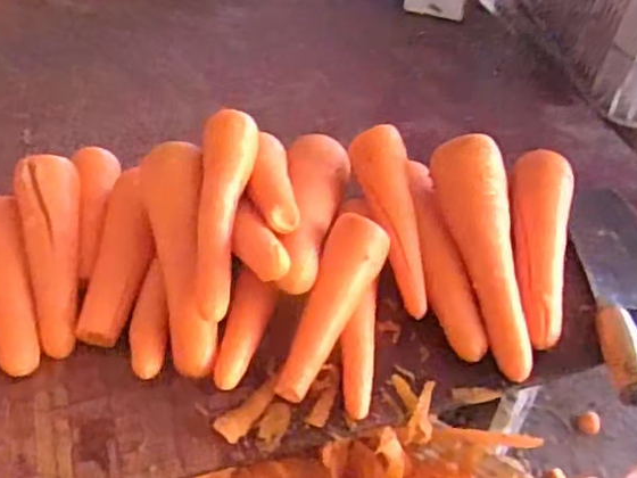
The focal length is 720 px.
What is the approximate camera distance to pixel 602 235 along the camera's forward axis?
674mm

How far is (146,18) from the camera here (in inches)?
38.52

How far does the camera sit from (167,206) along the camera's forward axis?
0.579m

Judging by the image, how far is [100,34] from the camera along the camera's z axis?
941mm

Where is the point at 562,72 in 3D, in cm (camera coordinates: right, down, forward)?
(31.4, -21.5, 91.9)

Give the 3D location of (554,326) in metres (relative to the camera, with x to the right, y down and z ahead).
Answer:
(0.190, 0.070, 0.574)

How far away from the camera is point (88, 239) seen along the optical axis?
24.68 inches

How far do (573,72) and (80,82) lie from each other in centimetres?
61.0

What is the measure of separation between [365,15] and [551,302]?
0.546 metres

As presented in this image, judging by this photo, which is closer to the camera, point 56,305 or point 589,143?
point 56,305

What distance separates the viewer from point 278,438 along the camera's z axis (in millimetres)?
524

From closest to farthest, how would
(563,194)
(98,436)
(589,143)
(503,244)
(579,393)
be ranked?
(98,436) < (503,244) < (563,194) < (589,143) < (579,393)

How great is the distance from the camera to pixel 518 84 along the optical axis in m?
0.889

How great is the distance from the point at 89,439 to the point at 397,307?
26.2cm

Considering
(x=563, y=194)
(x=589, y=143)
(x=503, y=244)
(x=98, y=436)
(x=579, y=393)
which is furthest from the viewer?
(x=579, y=393)

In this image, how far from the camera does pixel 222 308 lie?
52.8cm

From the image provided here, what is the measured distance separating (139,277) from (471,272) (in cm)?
27.2

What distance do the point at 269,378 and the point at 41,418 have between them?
16.9 cm

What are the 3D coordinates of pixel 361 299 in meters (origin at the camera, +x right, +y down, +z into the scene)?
(0.034, 0.048, 0.566)

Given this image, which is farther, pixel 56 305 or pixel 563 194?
pixel 563 194

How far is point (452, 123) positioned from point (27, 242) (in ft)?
1.550

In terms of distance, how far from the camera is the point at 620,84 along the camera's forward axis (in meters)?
0.835

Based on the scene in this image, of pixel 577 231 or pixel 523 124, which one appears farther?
pixel 523 124
